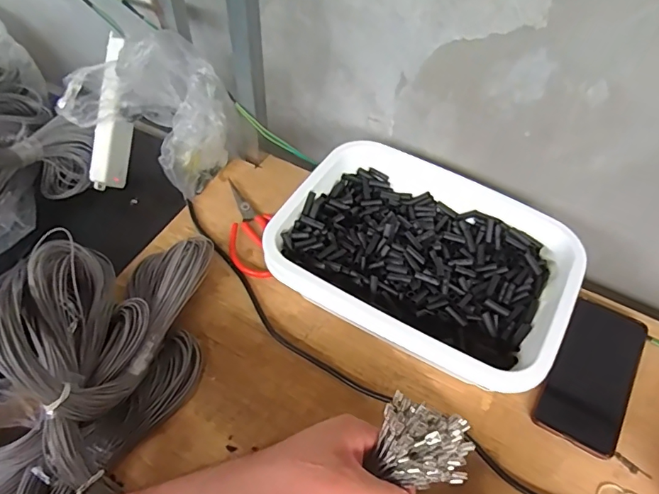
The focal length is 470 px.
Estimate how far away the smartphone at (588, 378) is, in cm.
47.2
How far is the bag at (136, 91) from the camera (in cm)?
59.0
